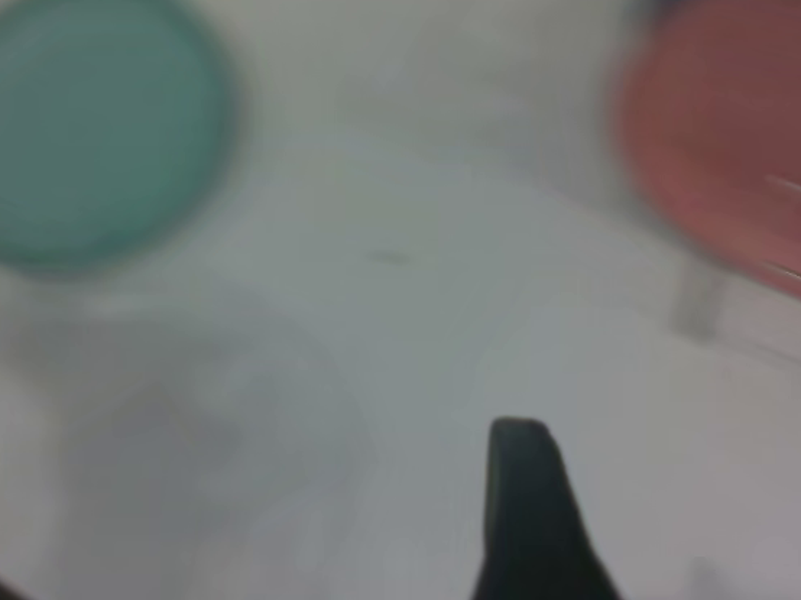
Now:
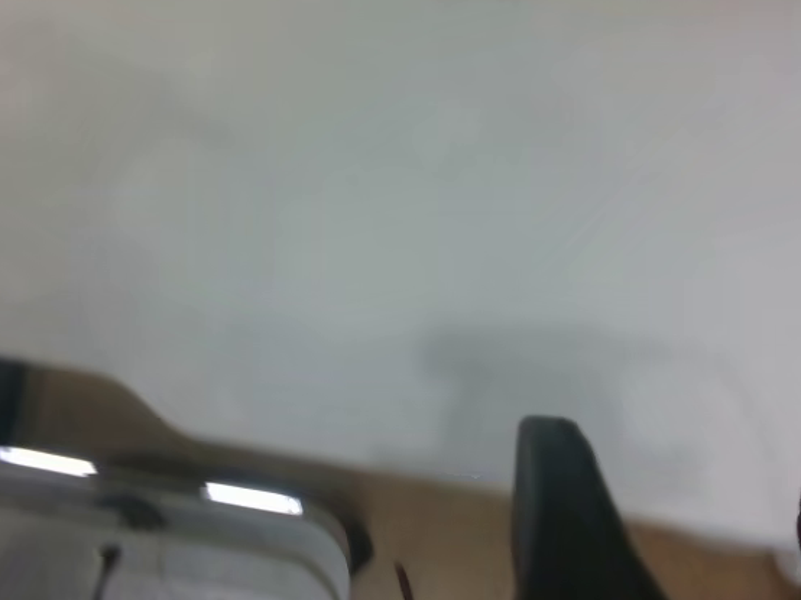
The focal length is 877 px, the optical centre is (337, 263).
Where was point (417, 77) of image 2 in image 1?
[736, 519]
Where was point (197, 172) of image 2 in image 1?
[447, 560]
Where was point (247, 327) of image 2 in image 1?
out of view
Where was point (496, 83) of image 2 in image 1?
out of view
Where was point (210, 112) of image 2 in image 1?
[477, 492]
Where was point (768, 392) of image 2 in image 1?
out of view
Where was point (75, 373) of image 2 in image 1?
out of view
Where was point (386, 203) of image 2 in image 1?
out of view
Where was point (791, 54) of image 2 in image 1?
out of view
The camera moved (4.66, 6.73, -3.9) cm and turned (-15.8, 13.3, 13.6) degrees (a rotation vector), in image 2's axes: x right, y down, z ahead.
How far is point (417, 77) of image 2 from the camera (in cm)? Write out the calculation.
Same point in image 1: (736, 519)
Lens distortion: small
Corrected for the turn = (736, 519) rotated by (15.8, -13.3, -13.6) degrees = (520, 195)
Shift in y = 195 - 77 = 118 px
Pixels from centre = 195 - 263 = -68 px
Depth = (focal length × move down - pixels from centre × move ahead) / shift = (877 × 6.73 - (-68) × (-3.9)) / 118 = (5902.21 - 265.2) / 118 = 5637.01 / 118 = 47.8 cm
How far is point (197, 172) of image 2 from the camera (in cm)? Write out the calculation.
Same point in image 1: (447, 560)
Lens distortion: small
Corrected for the turn = (447, 560) rotated by (15.8, -13.3, -13.6) degrees = (278, 299)
Shift in y = 299 - 172 = 127 px
Pixels from centre = 299 - 263 = 36 px
Depth = (focal length × move down - pixels from centre × move ahead) / shift = (877 × 6.73 - 36 × (-3.9)) / 127 = (5902.21 - (-140.4)) / 127 = 6042.61 / 127 = 47.6 cm
